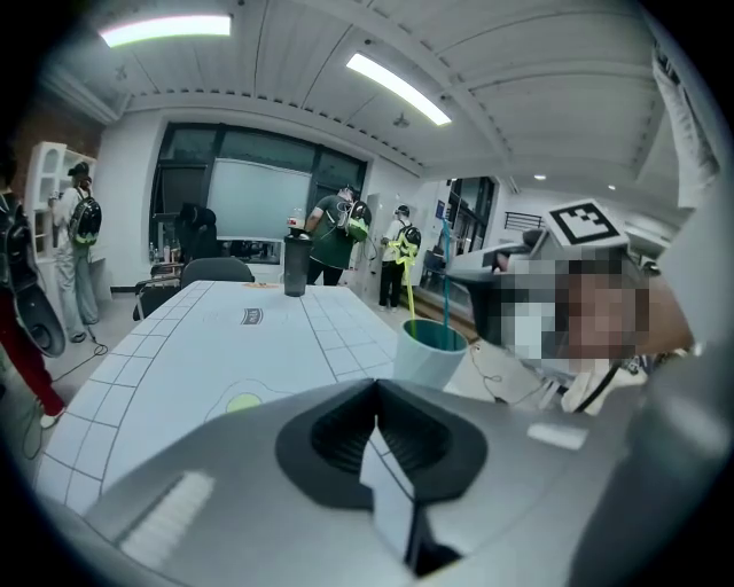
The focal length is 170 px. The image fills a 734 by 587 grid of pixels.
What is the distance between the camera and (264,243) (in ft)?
8.56

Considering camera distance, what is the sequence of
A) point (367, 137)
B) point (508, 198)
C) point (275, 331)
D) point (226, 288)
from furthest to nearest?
point (508, 198) > point (367, 137) > point (226, 288) > point (275, 331)

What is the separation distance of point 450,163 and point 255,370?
4.06 meters

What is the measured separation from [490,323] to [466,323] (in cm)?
255.8

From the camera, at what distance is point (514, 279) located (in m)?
0.14

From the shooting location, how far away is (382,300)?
8.980 ft

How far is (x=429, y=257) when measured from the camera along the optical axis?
355.7 cm

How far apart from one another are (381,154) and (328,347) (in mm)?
3570

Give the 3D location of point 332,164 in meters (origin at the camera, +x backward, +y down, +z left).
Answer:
(-2.704, -2.375, 0.735)

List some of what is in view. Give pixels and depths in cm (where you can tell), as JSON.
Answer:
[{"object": "yellow star stick", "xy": [412, 304]}, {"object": "cup", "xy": [427, 361], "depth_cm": 16.2}]

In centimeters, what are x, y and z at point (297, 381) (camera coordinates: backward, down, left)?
(-22.8, 13.0, 11.0)

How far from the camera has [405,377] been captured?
0.18 metres

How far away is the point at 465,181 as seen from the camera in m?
4.63

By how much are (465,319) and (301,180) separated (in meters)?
3.50

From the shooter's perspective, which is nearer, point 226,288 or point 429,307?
point 226,288

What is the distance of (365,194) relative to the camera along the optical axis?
9.722ft

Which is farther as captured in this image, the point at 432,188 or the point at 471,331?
the point at 432,188

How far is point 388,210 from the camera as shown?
2739 millimetres
